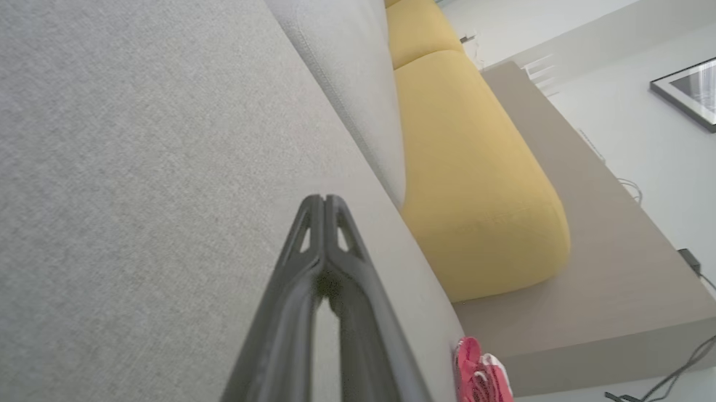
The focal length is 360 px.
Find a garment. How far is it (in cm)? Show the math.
Position in the image: (484, 380)
Edge pixels: (456, 388), (506, 374)
Size in pixels = √((506 - 456)² + (388 - 374)²) = 52 px
True size ≈ 7.9 cm
Distance = focal length · true size / size in pixels = 360 · 7.9 / 52 = 54.7 cm
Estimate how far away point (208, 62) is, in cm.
27.4
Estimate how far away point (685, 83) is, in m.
1.525
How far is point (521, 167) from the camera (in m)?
0.881
